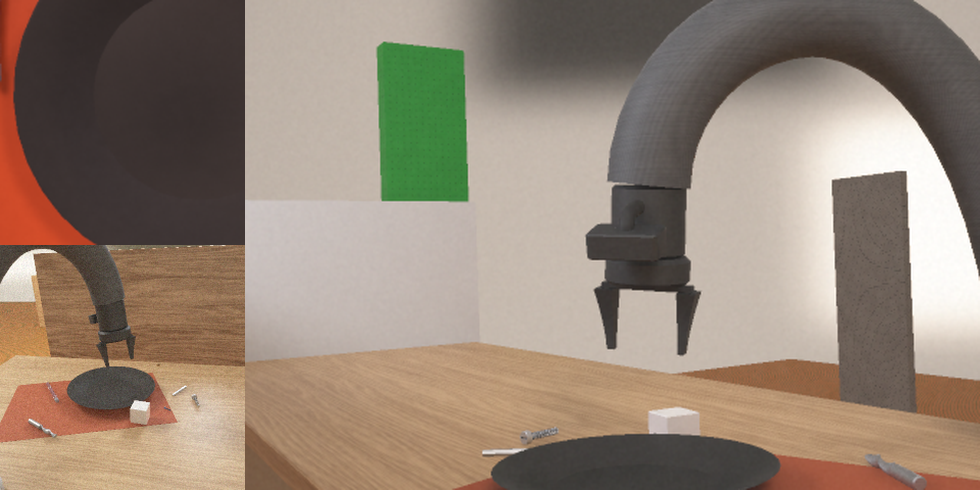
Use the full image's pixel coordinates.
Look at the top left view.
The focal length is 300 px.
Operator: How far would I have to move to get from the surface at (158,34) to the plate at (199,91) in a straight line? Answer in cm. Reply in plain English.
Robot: Close to 4.6 centimetres.
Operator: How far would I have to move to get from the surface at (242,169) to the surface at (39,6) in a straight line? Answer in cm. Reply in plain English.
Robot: Close to 17.7 centimetres.
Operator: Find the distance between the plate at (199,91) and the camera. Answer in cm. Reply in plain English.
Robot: It's roughly 19.2 centimetres from the lens.
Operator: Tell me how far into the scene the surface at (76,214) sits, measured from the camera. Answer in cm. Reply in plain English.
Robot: Maybe 20.8 centimetres.
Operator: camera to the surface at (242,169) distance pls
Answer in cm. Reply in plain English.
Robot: Estimated at 19.2 centimetres.
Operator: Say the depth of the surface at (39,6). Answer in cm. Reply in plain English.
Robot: Its depth is about 19.0 centimetres.
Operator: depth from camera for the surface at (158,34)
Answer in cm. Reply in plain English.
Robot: That's 19.3 centimetres.
